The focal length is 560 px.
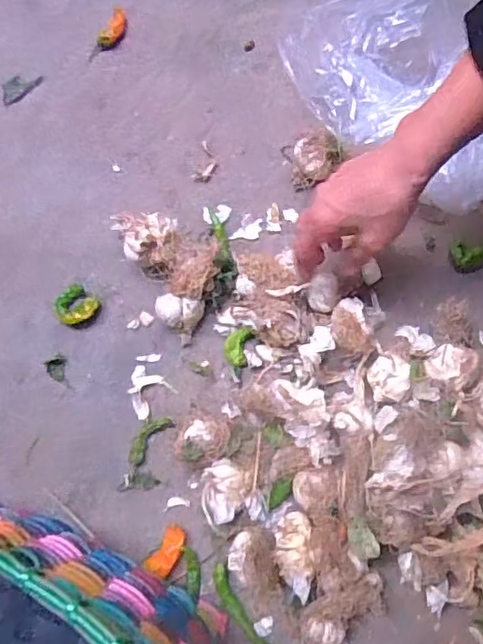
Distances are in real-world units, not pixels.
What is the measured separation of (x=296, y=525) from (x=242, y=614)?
0.289 feet

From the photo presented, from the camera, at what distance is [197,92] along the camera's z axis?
62.3 centimetres

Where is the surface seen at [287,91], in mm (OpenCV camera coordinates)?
(54, -262, 612)

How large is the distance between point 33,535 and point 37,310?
254mm

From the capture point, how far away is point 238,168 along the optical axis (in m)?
0.600

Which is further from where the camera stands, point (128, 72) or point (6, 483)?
point (128, 72)

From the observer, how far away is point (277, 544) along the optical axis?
49.9 cm

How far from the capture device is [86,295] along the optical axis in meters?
0.593

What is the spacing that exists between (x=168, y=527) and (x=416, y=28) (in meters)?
0.553

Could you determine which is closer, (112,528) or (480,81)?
(480,81)

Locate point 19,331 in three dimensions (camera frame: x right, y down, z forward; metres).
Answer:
(-0.213, 0.005, 0.601)

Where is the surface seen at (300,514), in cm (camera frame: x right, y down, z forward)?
(5.5, 16.2, 49.4)

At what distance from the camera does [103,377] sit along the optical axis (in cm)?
57.9

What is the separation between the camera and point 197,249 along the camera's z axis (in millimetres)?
548

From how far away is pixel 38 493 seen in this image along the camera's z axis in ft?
1.829

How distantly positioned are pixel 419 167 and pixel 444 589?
13.92 inches

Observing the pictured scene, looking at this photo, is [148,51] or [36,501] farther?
[148,51]

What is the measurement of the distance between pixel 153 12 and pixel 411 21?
302 mm

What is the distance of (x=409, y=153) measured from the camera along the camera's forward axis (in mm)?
378

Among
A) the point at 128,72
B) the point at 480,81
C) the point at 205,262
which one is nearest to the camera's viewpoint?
the point at 480,81

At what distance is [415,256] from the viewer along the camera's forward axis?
554 mm

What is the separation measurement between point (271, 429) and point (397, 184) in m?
0.248

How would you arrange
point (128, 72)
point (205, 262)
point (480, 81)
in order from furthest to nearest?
point (128, 72)
point (205, 262)
point (480, 81)
